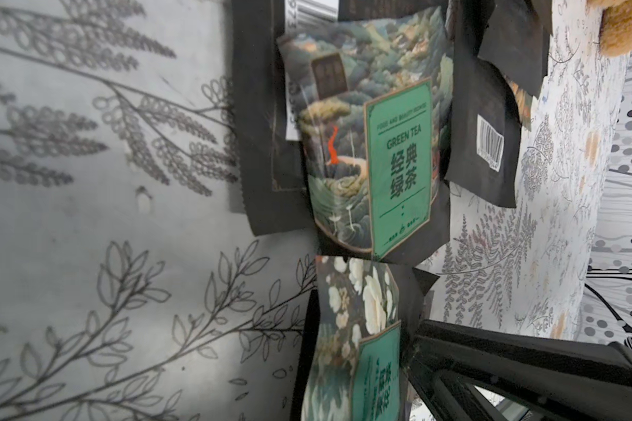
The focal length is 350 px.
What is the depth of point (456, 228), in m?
0.18
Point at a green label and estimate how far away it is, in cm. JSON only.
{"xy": [397, 114], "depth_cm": 10.7}
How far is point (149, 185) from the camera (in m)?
0.07
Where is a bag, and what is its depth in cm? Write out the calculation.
Position in the image: (369, 73)
Endpoints: (360, 21), (408, 263)
Span in pixels = √((408 - 360)² + (263 - 21)²) = 247 px
Actual span ≈ 7.5 cm
Distance = focal length × actual span / span in pixels = 350 × 7.5 / 247 = 10.6 cm
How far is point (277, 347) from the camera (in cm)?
10.1
